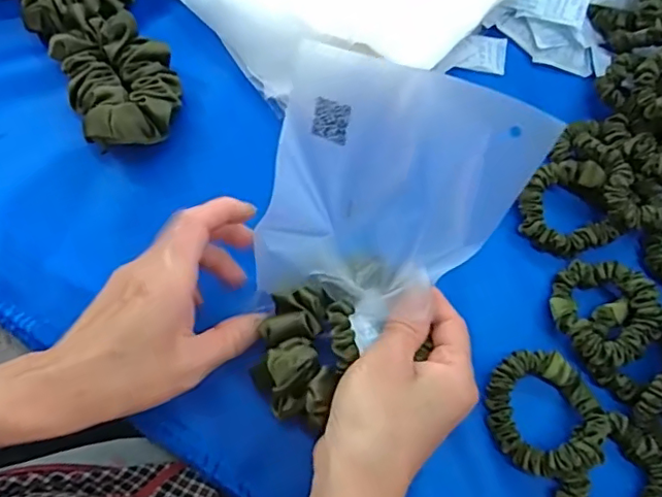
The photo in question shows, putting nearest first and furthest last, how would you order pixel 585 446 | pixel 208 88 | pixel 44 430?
1. pixel 44 430
2. pixel 585 446
3. pixel 208 88

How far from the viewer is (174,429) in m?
0.343

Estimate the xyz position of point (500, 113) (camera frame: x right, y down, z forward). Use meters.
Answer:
(0.080, -0.063, 0.275)

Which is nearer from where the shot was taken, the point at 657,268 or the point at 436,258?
the point at 436,258

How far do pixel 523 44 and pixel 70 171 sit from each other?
333mm

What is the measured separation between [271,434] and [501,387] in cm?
13.8

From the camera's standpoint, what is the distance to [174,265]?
29.3 centimetres

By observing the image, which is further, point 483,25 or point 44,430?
point 483,25

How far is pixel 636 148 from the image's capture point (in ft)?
1.226

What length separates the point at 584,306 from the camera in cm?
37.1

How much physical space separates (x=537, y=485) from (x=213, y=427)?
0.191 metres

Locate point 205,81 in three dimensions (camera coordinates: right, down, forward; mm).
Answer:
(-90, -120, 421)

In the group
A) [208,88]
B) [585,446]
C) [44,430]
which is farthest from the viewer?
[208,88]

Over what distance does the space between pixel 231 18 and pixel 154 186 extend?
0.441 feet

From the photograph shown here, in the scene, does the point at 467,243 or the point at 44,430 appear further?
the point at 467,243

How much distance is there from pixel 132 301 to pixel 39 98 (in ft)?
0.680

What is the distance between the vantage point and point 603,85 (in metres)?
0.398

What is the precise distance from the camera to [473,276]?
1.196 ft

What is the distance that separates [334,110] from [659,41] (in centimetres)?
24.9

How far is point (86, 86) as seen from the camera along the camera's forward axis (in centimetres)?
38.4

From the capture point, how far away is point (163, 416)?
0.345 meters

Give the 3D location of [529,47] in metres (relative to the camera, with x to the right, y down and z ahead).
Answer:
(0.146, -0.147, 0.429)

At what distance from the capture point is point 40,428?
0.279 meters
